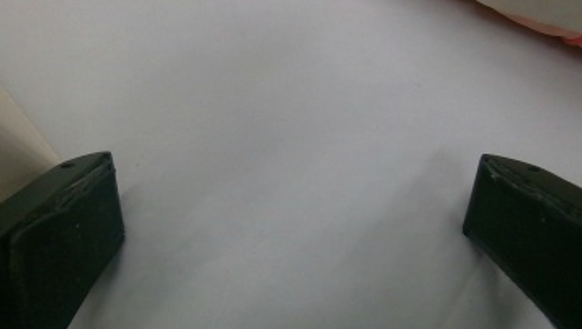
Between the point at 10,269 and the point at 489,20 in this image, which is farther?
the point at 489,20

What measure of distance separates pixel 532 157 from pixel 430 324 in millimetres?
63

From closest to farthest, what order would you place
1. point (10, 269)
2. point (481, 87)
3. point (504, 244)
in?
point (10, 269)
point (504, 244)
point (481, 87)

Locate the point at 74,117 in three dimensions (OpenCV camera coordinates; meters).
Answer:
(-0.068, -0.015, 0.107)

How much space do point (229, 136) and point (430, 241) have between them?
0.214ft

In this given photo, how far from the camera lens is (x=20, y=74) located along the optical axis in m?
0.11

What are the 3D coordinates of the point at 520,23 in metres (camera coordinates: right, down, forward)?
(0.084, -0.051, 0.136)

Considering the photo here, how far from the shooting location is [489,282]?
0.09 meters

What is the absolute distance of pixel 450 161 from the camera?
4.38 inches

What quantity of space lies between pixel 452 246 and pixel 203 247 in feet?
0.22

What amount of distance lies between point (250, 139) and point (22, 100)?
0.243 feet

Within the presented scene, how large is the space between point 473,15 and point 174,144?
0.394 ft

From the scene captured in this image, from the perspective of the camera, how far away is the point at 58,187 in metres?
0.06

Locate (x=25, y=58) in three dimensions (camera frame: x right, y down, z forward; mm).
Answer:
(-90, -36, 115)

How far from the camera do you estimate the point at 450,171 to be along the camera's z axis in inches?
4.32

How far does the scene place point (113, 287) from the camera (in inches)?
3.43

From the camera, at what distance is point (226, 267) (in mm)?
92

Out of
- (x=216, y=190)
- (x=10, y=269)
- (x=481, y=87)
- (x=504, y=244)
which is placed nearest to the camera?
(x=10, y=269)

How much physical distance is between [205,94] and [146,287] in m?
0.06

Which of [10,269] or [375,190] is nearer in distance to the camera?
[10,269]

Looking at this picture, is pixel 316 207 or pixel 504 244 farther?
pixel 316 207

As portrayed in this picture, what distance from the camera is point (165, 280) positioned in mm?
89

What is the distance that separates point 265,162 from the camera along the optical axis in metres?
0.11
